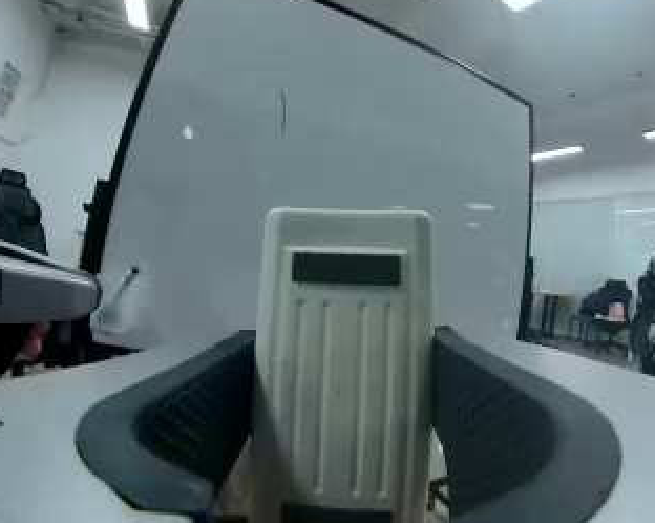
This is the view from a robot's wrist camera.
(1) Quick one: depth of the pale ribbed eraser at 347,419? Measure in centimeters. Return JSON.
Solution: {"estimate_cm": 9.1}
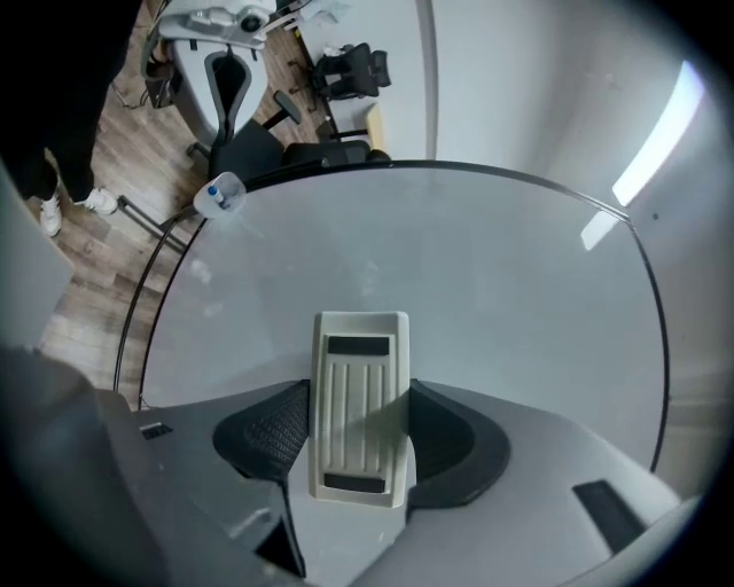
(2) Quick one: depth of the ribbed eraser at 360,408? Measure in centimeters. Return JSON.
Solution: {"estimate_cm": 7.8}
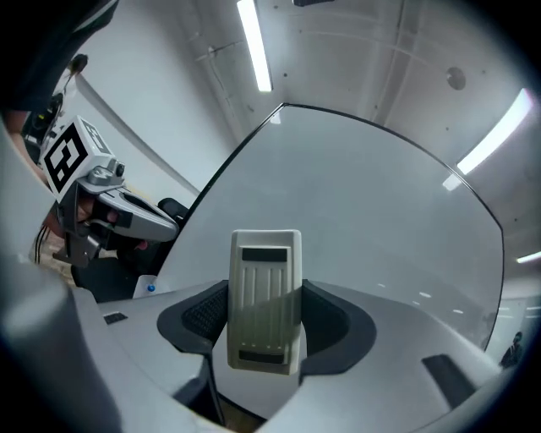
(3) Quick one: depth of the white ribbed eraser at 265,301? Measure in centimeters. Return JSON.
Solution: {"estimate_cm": 8.3}
